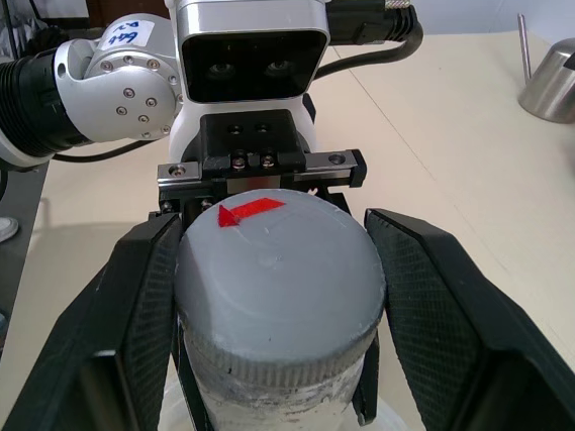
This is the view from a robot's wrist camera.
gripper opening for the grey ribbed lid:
4.6 centimetres
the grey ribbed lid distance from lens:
8.6 centimetres
